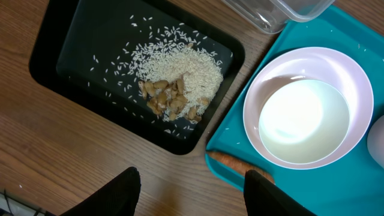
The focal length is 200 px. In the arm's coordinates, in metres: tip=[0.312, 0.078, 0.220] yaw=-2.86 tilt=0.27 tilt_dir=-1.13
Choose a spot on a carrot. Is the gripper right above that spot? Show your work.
Carrot: at (231, 162)
Spot straight below the gripper: (197, 104)
Gap right in the image ~ 0.055 m
Gap up in the image ~ -0.092 m
Image right, in the arm's axes = (cos(yaw), sin(yaw)) = (cos(-2.86), sin(-2.86)) = (-0.961, -0.278)
Image up, in the arm's axes = (-sin(yaw), cos(yaw)) = (0.278, -0.961)
Move = gap right * image right + gap up * image up = 0.055 * (-0.961, -0.278) + (-0.092) * (0.278, -0.961) = (-0.078, 0.073) m
New position = tip + move = (0.312, 0.078) + (-0.078, 0.073) = (0.234, 0.151) m
Distance to move = sqrt((-0.078)**2 + 0.073**2) = 0.107 m
Lined up (within 0.02 m)? 0.107 >= 0.02, so no
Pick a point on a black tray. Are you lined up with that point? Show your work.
Black tray: at (72, 54)
Spot straight below the gripper: (197, 104)
Gap right in the image ~ -0.204 m
Gap up in the image ~ 0.076 m
Image right, in the arm's axes = (cos(yaw), sin(yaw)) = (cos(-2.86), sin(-2.86)) = (-0.961, -0.278)
Image up, in the arm's axes = (-sin(yaw), cos(yaw)) = (0.278, -0.961)
Move = gap right * image right + gap up * image up = -0.204 * (-0.961, -0.278) + 0.076 * (0.278, -0.961) = (0.217, -0.016) m
New position = tip + move = (0.312, 0.078) + (0.217, -0.016) = (0.529, 0.062) m
Distance to move = sqrt(0.217**2 + (-0.016)**2) = 0.218 m
Lined up (within 0.02 m)? 0.218 >= 0.02, so no
